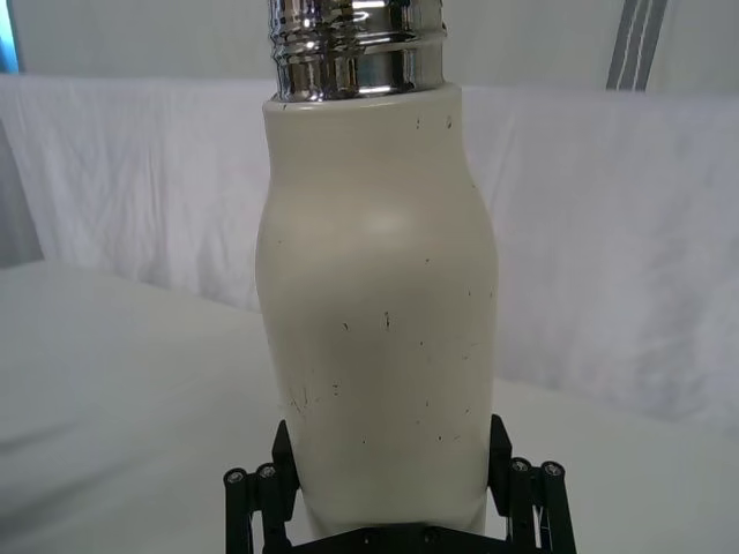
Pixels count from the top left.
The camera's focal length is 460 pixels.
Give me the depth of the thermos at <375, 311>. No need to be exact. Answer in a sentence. The camera is 11 cm from the thermos at <375, 311>.
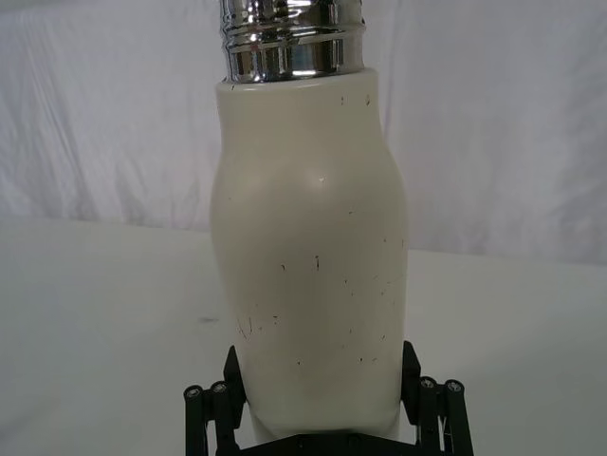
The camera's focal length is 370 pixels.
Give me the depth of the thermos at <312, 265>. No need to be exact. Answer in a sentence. The camera is 11 cm from the thermos at <312, 265>.
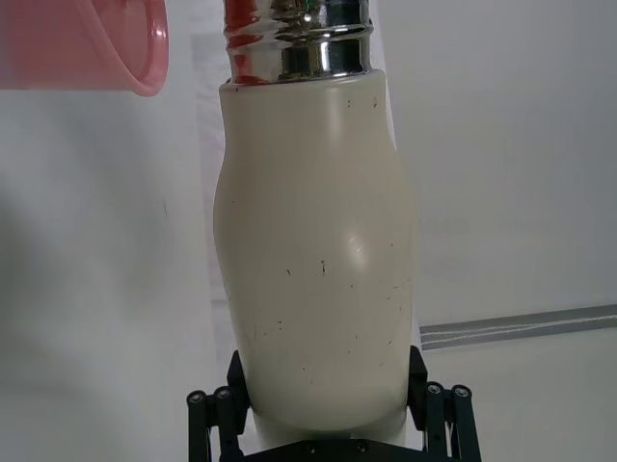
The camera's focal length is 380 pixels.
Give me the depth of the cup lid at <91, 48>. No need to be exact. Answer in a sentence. The camera is 8 cm from the cup lid at <91, 48>.
